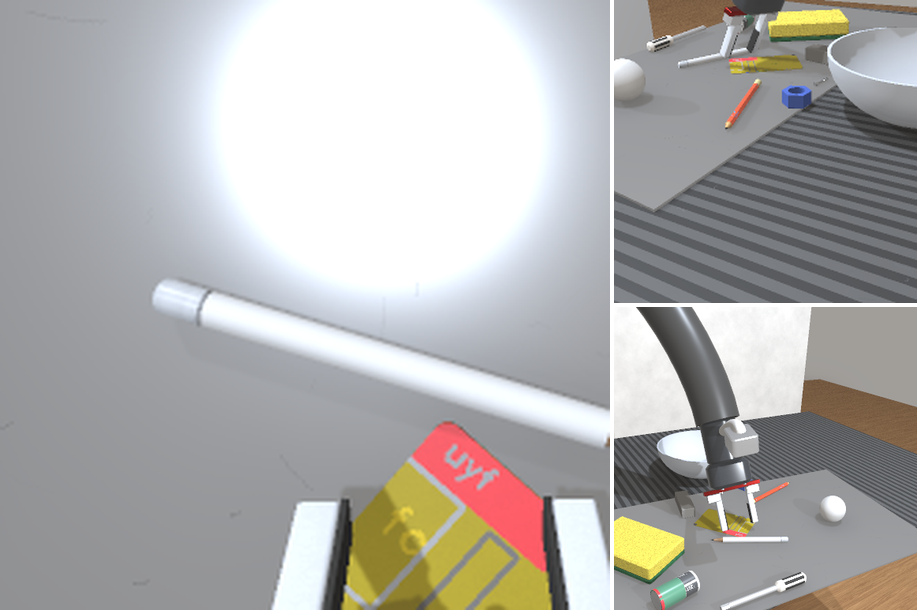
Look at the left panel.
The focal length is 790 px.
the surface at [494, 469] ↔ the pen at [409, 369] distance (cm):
3
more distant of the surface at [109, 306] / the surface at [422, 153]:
surface at [109, 306]
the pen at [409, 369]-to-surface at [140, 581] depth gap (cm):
3
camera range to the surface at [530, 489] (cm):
16
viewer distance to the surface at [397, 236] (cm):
16
